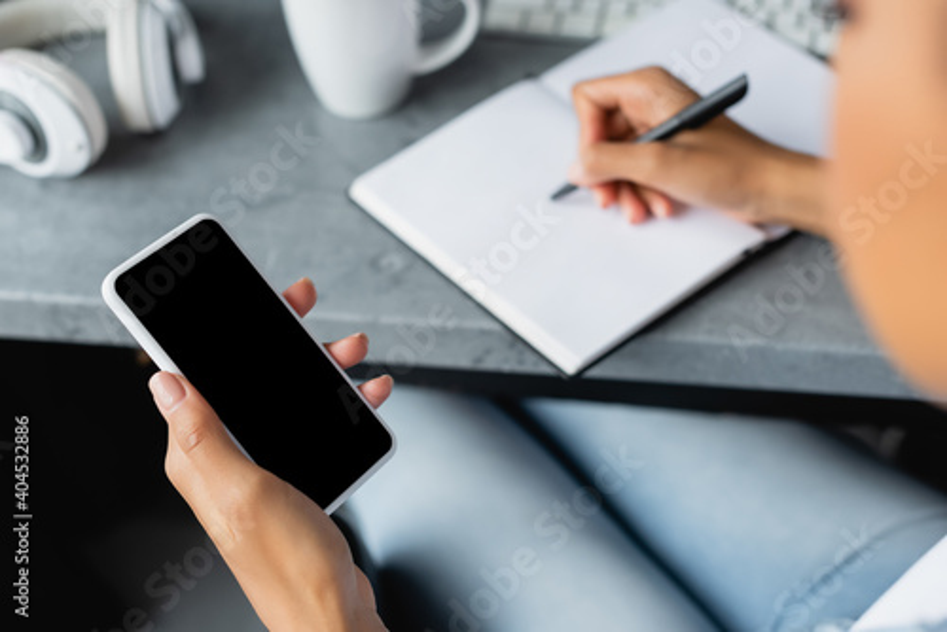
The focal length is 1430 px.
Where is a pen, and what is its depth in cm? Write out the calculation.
Pixel: (686, 118)
Edges: (552, 197), (749, 82)
Apparent size = √((749 − 552)² + (197 − 82)²) = 228 px
True size ≈ 11.1 cm
Distance = focal length × true size ÷ apparent size = 1430 × 11.1 ÷ 228 = 69.6 cm
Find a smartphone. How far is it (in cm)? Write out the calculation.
Pixel: (250, 358)
Edges: (144, 248), (364, 479)
Apparent size = √((364 − 144)² + (479 − 248)²) = 319 px
True size ≈ 13.8 cm
Distance = focal length × true size ÷ apparent size = 1430 × 13.8 ÷ 319 = 61.9 cm
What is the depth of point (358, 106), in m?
0.758
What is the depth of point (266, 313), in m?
0.626
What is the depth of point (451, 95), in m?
0.777
